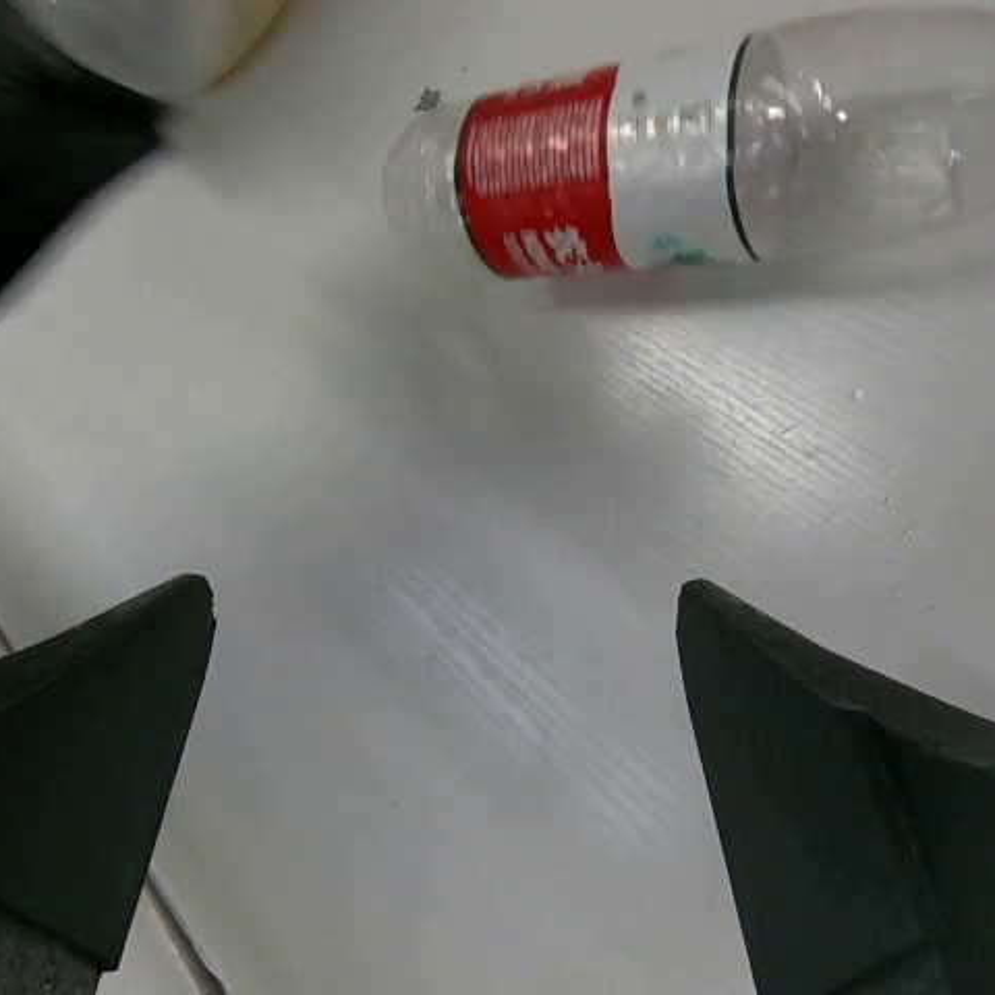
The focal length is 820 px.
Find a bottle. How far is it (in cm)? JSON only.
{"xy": [842, 133], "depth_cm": 21.6}
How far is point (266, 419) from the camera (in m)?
0.39
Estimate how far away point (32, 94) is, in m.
0.22
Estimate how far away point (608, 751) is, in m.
0.28
